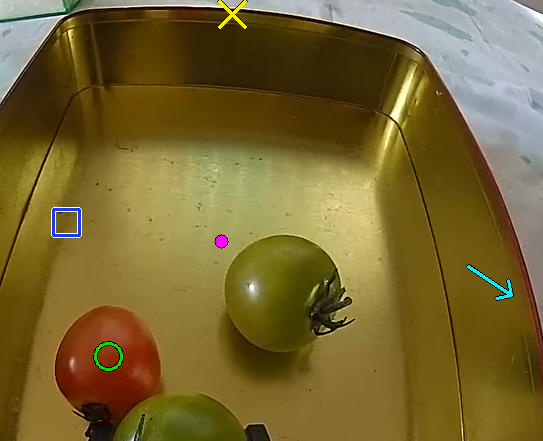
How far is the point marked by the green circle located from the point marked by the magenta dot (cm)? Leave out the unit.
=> 7.2
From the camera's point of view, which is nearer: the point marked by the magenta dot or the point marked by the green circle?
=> point marked by the green circle
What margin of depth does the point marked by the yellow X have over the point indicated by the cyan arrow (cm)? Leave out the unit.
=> 6.8
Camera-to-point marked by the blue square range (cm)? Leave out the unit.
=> 16.1
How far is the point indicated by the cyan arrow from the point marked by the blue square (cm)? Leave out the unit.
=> 16.4
